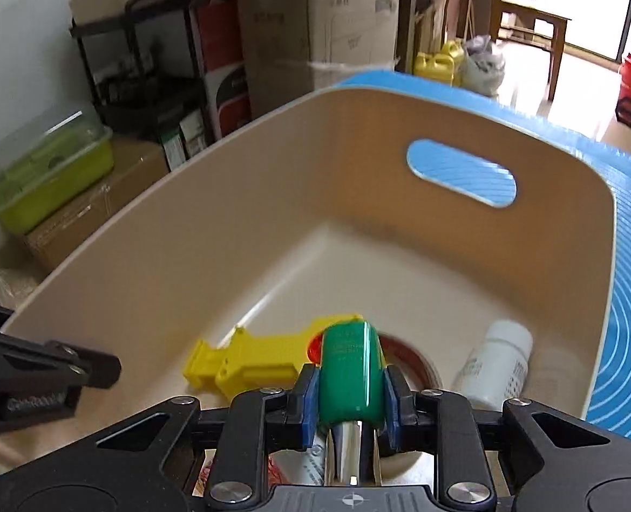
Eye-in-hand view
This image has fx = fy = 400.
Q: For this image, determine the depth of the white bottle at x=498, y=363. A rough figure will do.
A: 8 in.
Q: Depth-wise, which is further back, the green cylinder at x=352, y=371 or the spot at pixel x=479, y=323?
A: The spot at pixel x=479, y=323.
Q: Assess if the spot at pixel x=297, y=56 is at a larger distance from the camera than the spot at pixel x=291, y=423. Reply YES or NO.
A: YES.
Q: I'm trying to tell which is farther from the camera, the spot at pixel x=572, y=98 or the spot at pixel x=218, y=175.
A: The spot at pixel x=572, y=98.
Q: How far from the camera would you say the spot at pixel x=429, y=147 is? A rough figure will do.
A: 17 in.
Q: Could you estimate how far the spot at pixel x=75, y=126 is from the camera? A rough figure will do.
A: 31 in.
